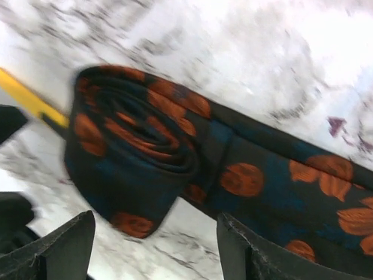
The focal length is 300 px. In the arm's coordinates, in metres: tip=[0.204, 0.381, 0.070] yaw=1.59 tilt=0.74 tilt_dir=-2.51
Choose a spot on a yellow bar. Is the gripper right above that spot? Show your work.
Yellow bar: pixel (28, 96)
Where the gripper would land: (158, 217)
Error right in the image ≈ -0.132 m
Error up in the image ≈ 0.062 m
Image right, in the arm's axes = (cos(yaw), sin(yaw)) = (cos(1.59), sin(1.59)) = (-0.019, 1.000)
Image up, in the arm's axes = (-sin(yaw), cos(yaw)) = (-1.000, -0.019)
Move = error right × image right + error up × image up = -0.132 × (-0.019, 1.000) + 0.062 × (-1.000, -0.019) = (-0.059, -0.133) m
New position = tip + move = (0.204, 0.381) + (-0.059, -0.133) = (0.145, 0.248) m
Distance to move = √((-0.059)² + (-0.133)²) = 0.145 m
Lined up (within 0.02 m)? 0.145 ≥ 0.02, so no
